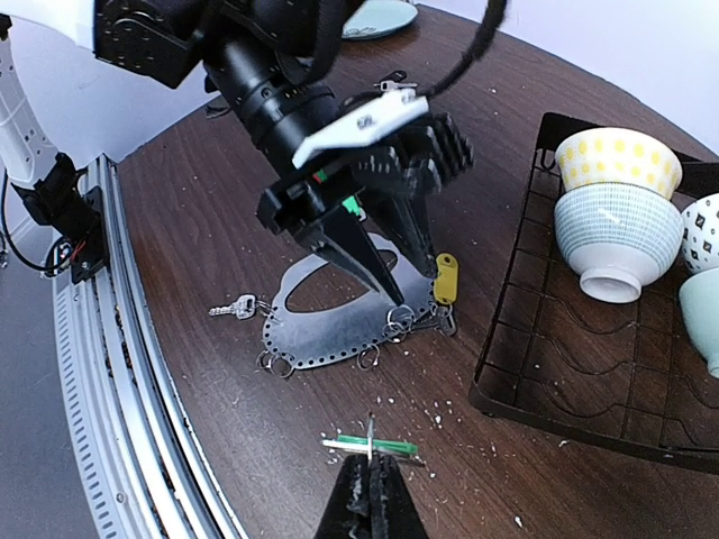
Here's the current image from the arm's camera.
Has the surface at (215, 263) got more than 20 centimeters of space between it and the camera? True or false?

True.

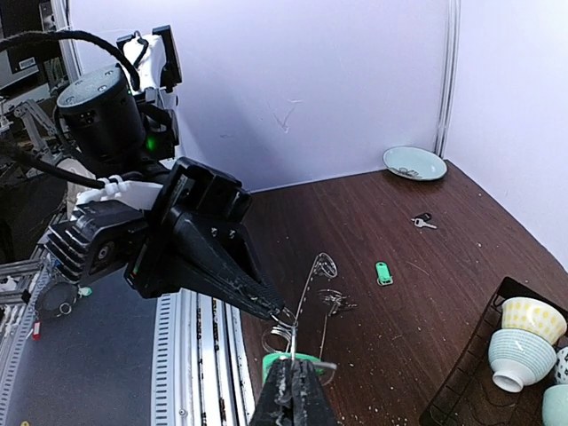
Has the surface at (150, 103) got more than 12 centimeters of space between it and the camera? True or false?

True.

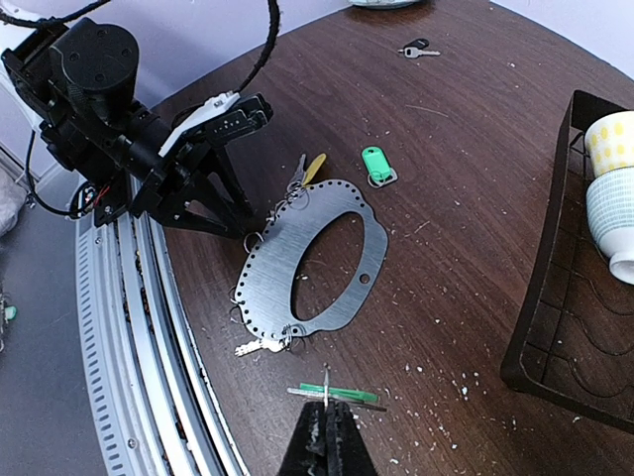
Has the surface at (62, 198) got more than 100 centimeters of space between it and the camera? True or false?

False.

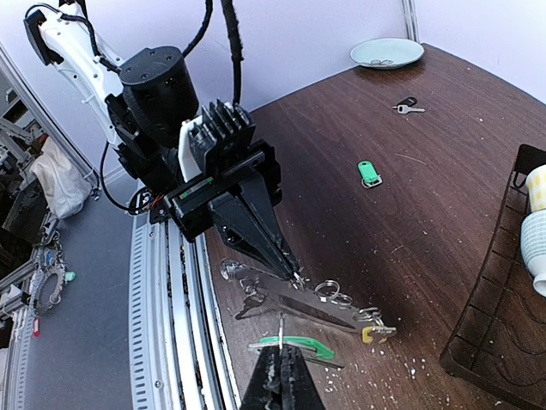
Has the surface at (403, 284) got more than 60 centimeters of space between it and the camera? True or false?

False.

